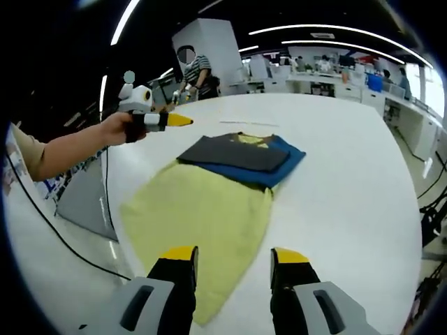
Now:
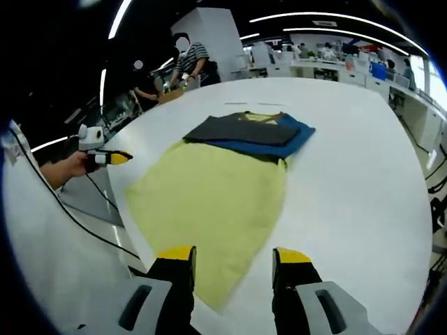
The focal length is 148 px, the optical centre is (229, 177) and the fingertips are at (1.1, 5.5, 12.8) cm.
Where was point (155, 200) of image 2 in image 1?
[147, 221]
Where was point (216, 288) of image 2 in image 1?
[203, 308]
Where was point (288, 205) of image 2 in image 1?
[272, 233]
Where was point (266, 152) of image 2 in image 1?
[254, 179]
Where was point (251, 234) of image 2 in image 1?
[234, 262]
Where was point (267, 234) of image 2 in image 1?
[249, 264]
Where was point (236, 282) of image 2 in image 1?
[220, 304]
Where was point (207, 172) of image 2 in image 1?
[196, 197]
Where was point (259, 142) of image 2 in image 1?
[248, 167]
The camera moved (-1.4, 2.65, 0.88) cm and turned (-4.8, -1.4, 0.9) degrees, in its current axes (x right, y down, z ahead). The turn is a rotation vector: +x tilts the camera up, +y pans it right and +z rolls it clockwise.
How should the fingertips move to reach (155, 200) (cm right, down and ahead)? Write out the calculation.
In image 1: (147, 221)
Lens distortion: too large to triangulate
Depth by eye ≈ 26.8 cm
Right of the camera ≈ -14.9 cm
Down from the camera ≈ 4.7 cm
From the fingertips = (right, down, depth) - fingertips = (-14.9, 4.7, 26.8) - (1.1, 5.5, 12.8) = (-16.0, -0.8, 14.0) cm
If I closed now, would that point be between the fingertips? no
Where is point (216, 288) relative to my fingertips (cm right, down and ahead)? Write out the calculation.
In image 1: (203, 308)
Lens distortion: too large to triangulate
Depth by eye ≈ 13.5 cm
Right of the camera ≈ -1.5 cm
Down from the camera ≈ 12.8 cm
From the fingertips = (right, down, depth) - fingertips = (-1.5, 12.8, 13.5) - (1.1, 5.5, 12.8) = (-2.6, 7.3, 0.7) cm
If I closed now, would that point be between the fingertips? no
